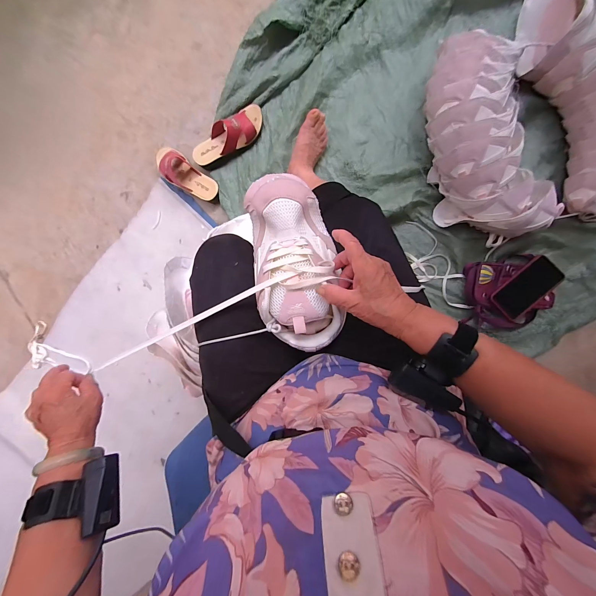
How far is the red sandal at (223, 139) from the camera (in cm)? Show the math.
Endpoints: (192, 154), (262, 119)
True span ~ 21.7 cm
Apparent span = sqrt((262 - 192)**2 + (154 - 119)**2) = 78 px
Focal length ~ 270 px
Depth = focal length * true span / apparent span = 270 * 21.7 / 78 = 75.1 cm
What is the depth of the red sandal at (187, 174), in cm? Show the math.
Endpoints: (157, 153), (214, 199)
True span ~ 21.0 cm
Apparent span = sqrt((214 - 157)**2 + (199 - 153)**2) = 73 px
Depth = focal length * true span / apparent span = 270 * 21.0 / 73 = 77.7 cm
